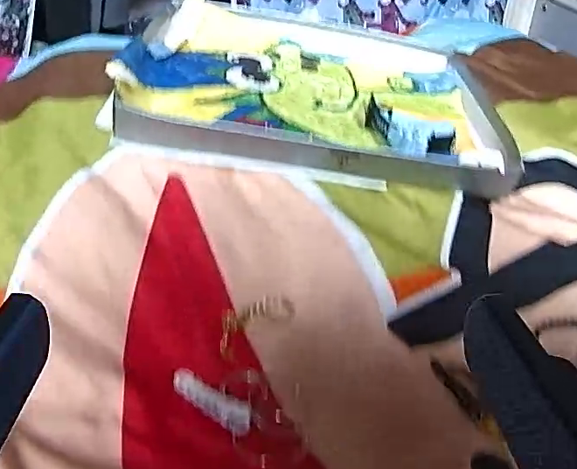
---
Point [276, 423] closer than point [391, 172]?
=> Yes
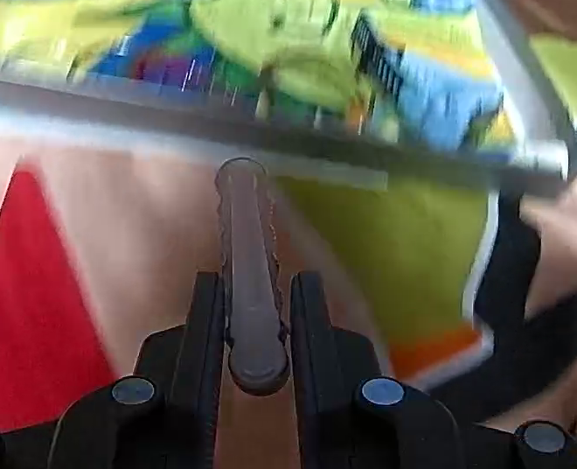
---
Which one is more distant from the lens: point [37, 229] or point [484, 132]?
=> Farther: point [484, 132]
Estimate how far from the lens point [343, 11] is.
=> I'd say 33.8 centimeters.
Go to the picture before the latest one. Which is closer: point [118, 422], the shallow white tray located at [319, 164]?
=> Should be point [118, 422].
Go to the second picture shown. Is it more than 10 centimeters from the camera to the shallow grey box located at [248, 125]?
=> Yes
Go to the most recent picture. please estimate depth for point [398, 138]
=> About 23.1 centimeters from the camera.
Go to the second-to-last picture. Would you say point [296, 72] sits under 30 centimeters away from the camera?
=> No
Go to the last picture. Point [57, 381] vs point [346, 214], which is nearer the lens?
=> I'd say point [57, 381].
